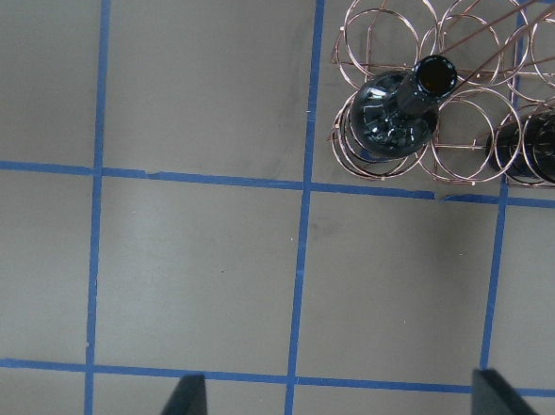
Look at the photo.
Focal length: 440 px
Input: Give me the fingertip distance to the bottle at (394, 106).
A) 15.9in
B) 8.8in
C) 4.8in
Output: B) 8.8in
